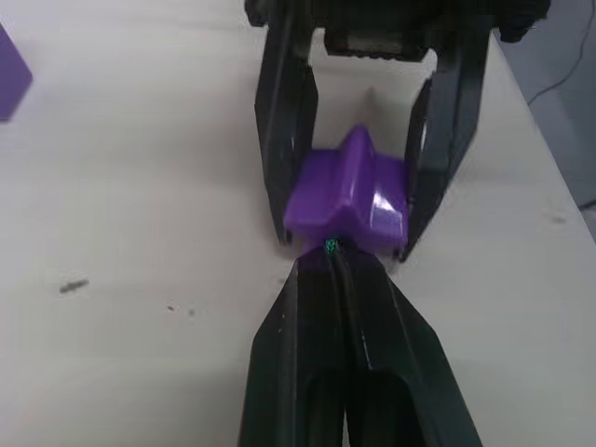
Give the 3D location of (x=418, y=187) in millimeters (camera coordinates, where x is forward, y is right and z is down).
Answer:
(94, 31, -9)

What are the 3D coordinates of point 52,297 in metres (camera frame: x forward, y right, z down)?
(0.100, -0.068, 0.021)

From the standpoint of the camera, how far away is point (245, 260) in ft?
0.359

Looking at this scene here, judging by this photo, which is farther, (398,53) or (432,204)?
(398,53)

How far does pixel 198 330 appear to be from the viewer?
0.097 metres

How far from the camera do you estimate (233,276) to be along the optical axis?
0.349ft

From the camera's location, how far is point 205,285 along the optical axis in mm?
104

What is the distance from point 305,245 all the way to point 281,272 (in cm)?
1.2

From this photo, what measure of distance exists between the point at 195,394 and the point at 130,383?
0.016 meters

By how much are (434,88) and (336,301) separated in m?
0.064

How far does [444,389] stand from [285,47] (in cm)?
9.2

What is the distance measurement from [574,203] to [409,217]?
78mm

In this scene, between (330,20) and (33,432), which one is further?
(330,20)

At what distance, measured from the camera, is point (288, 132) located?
0.323ft

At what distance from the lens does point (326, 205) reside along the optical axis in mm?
94

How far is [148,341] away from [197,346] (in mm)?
13

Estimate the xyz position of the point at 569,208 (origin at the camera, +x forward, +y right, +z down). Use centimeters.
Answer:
(12.9, 9.7, -0.5)

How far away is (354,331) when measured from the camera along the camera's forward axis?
2.48 inches

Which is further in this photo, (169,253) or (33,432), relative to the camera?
(169,253)

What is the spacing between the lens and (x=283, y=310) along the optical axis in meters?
0.072

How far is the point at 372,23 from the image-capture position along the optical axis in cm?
11.6
